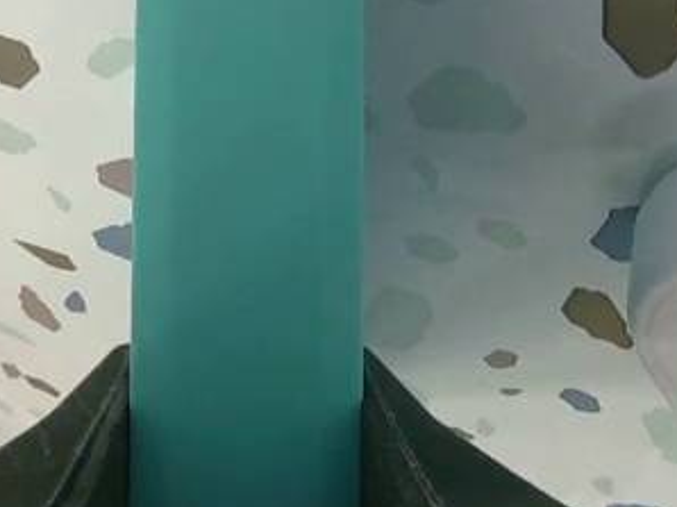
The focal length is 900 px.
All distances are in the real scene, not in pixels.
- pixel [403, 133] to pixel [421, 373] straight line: 3.0 inches.
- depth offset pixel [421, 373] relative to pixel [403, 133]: 2.2 inches.
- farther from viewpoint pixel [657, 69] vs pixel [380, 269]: Pixel [380, 269].
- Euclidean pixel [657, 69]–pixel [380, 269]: 3.0 inches.
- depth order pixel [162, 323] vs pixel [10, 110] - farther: Pixel [10, 110].
